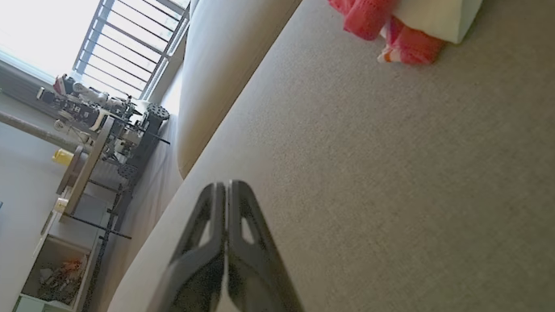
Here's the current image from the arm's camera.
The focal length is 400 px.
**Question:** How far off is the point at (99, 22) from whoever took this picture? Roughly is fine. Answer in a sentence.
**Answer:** I'd say 3.8 m.

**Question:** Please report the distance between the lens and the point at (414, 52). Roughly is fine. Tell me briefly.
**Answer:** Maybe 0.2 m.

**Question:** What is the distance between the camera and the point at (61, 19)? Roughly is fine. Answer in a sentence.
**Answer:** The camera is 3.8 m from the point at (61, 19).

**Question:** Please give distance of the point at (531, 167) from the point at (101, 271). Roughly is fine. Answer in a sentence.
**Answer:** It comes to 3.1 m.

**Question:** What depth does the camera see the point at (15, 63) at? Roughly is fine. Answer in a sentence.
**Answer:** It's 3.7 m away.

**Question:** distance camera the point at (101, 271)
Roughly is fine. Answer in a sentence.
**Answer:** I'd say 2.8 m.

